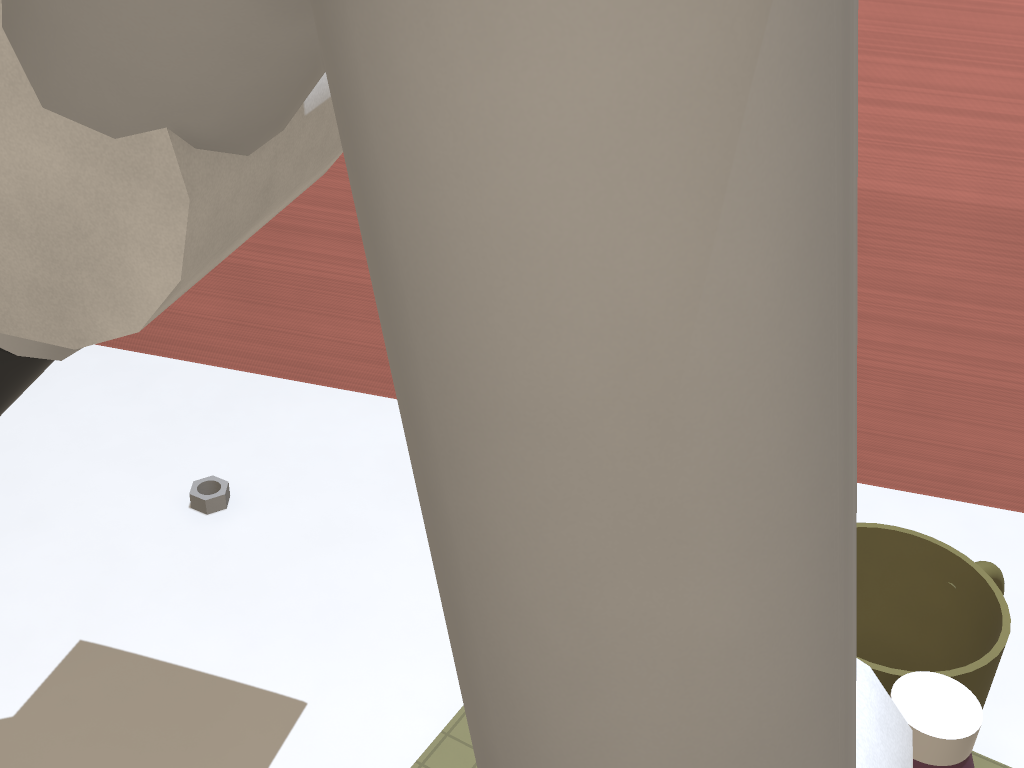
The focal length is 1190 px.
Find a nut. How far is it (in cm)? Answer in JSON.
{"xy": [209, 495], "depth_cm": 64.6}
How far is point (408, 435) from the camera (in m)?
0.204
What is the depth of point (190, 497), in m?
0.647
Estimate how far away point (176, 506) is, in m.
0.653
